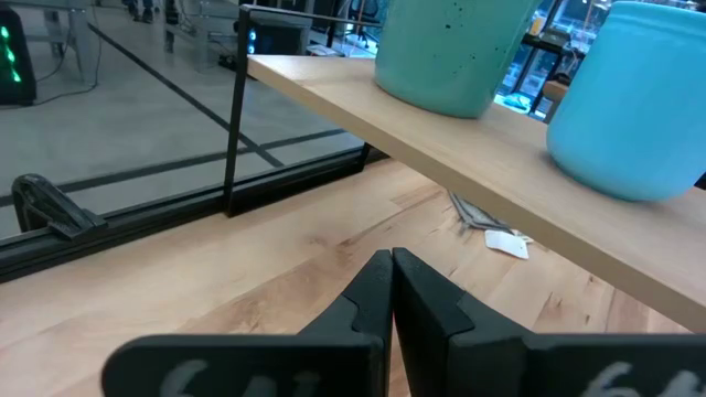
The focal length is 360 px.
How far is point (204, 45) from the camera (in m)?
3.239
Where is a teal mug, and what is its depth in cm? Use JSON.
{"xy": [452, 39], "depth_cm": 23.3}
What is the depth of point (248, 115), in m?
2.664
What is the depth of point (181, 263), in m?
0.277
